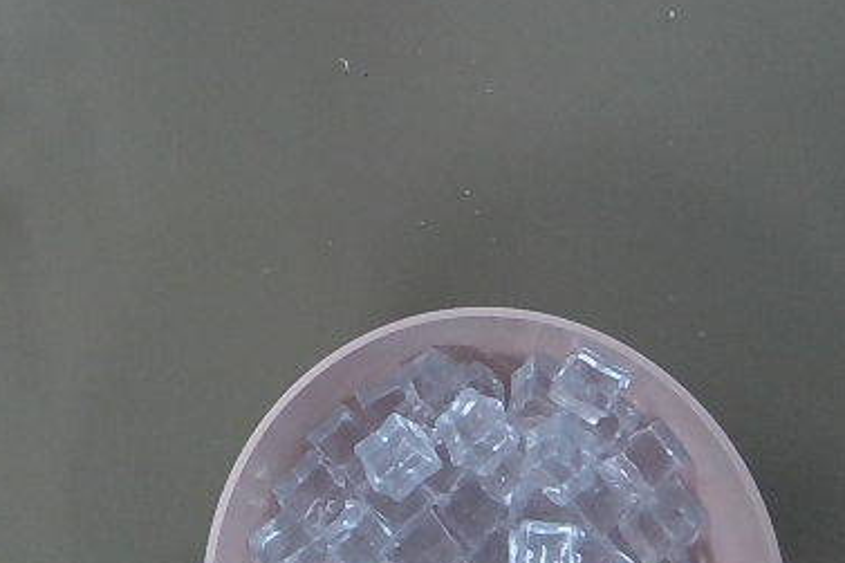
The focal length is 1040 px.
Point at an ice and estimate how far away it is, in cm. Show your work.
Pixel: (400, 458)
Edges: (367, 482), (426, 433)
Apparent size = √((426 - 367)² + (482 - 433)²) = 77 px
True size ≈ 2.9 cm
Distance = focal length × true size / apparent size = 1040 × 2.9 / 77 = 39.2 cm
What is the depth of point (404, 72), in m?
0.49
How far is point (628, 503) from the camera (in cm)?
39.4
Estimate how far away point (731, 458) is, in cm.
35.7
